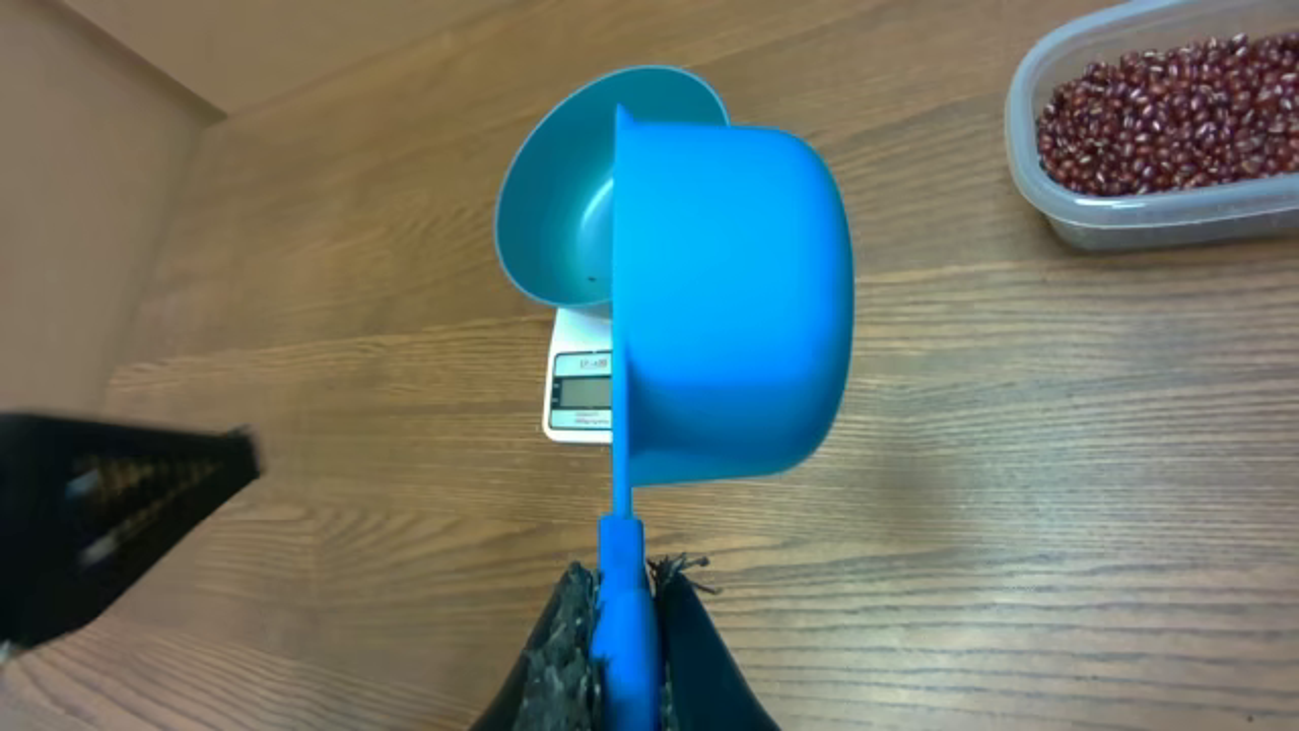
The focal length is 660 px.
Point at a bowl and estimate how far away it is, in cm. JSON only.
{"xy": [557, 189], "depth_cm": 47.0}
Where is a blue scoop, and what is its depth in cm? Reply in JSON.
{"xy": [733, 246], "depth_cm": 10.8}
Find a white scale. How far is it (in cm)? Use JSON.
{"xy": [579, 374], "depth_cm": 46.6}
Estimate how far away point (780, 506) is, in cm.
39.0
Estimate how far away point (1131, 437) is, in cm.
32.1
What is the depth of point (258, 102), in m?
0.90
